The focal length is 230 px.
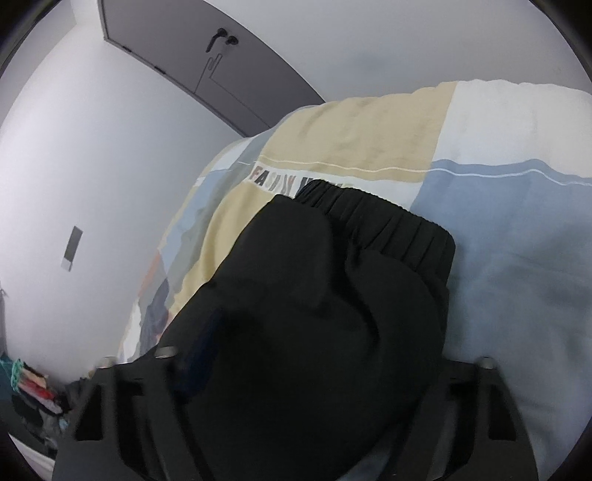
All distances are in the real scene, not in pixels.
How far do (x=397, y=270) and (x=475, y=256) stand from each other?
37 mm

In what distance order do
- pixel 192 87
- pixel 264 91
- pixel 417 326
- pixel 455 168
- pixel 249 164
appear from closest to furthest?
1. pixel 417 326
2. pixel 455 168
3. pixel 249 164
4. pixel 264 91
5. pixel 192 87

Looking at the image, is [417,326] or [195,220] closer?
[417,326]

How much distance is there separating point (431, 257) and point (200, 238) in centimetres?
29.0

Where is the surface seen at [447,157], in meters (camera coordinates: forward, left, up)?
(0.102, -0.087, 0.052)

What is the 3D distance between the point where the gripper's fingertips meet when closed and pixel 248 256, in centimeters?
4.4

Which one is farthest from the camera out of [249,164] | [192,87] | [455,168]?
[192,87]

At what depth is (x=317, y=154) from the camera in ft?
0.620

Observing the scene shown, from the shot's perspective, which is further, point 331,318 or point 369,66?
point 369,66

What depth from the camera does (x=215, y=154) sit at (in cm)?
146.5

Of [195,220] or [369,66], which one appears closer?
[195,220]

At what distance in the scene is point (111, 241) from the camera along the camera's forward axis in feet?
4.046

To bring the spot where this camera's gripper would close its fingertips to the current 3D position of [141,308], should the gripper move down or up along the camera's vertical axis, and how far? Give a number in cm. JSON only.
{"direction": "down", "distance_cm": 12.1}

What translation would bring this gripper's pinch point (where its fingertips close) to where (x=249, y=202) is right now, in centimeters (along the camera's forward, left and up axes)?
(9.7, 4.8, 8.4)

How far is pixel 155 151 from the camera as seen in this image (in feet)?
4.057

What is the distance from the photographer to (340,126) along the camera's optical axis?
19.2cm

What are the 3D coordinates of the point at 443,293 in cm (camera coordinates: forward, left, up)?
(7.3, -5.7, -1.7)

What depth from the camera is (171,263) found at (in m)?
0.377

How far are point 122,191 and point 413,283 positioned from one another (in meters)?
1.705

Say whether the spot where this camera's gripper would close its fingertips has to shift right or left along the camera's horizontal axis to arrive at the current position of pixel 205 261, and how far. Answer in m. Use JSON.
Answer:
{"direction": "left", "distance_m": 0.104}

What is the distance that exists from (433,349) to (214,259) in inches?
8.43

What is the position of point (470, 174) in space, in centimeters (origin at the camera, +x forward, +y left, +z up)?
(8.8, -9.0, 3.8)

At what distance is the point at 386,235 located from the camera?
0.094 metres

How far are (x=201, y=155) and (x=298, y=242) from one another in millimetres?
1610

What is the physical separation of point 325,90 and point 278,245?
0.875 metres

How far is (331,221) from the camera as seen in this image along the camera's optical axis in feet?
0.346

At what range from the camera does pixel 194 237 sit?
329mm
